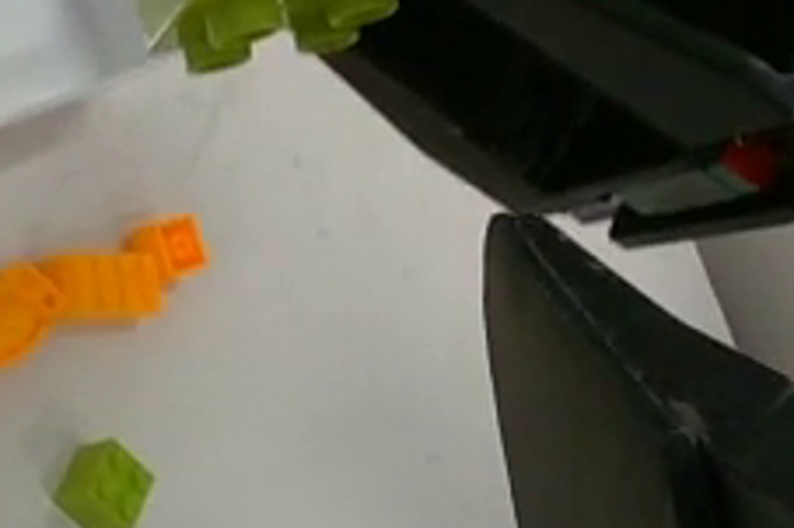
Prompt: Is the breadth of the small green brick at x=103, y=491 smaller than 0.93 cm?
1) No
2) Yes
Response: 1

